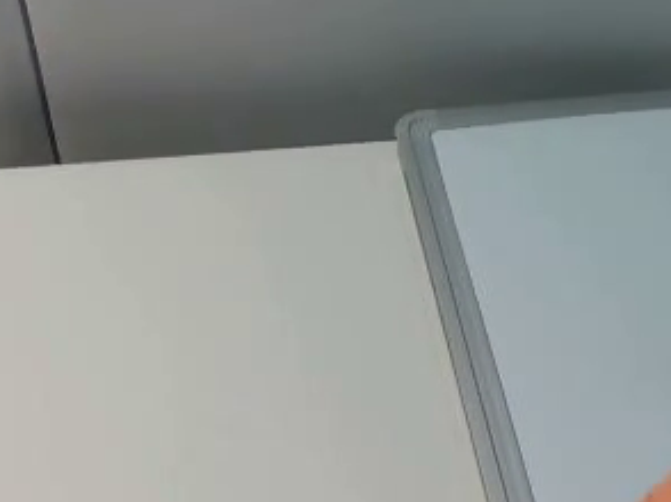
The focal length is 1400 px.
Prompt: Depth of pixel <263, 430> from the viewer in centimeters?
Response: 59.4

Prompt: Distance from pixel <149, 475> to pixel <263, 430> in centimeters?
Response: 5.0

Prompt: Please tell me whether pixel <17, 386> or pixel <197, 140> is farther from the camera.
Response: pixel <197, 140>

